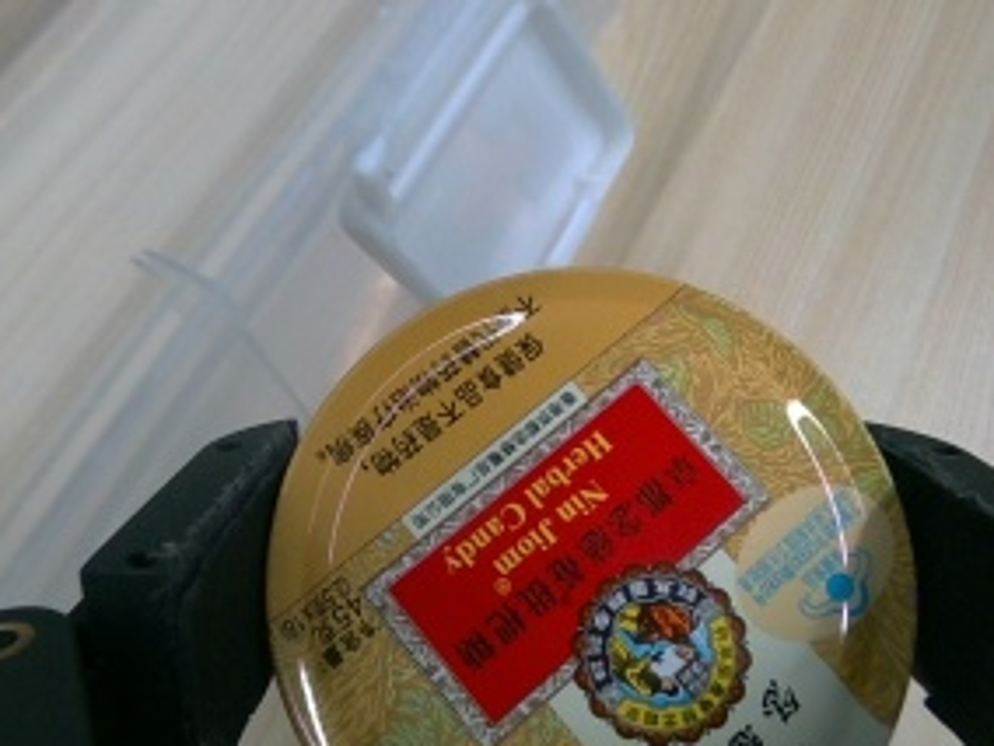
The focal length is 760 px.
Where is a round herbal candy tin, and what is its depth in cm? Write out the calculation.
Pixel: (593, 569)
Opposite edges: (274, 553), (908, 553)
Size in the image = 908 - 274 = 634 px
True size ≈ 6.5 cm
Depth = focal length * true size / size in the image = 760 * 6.5 / 634 = 7.8 cm
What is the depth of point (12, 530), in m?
0.21
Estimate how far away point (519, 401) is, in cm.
7.9
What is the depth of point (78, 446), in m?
0.21
